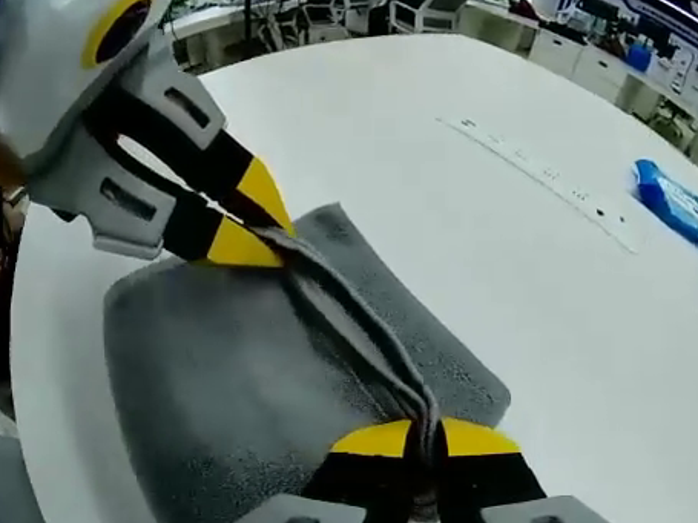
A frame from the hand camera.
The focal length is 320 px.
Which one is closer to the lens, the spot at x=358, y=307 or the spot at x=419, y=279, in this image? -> spot at x=358, y=307
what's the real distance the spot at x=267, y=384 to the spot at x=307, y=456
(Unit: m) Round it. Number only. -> 0.04
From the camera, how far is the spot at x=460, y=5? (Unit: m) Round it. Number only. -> 2.03
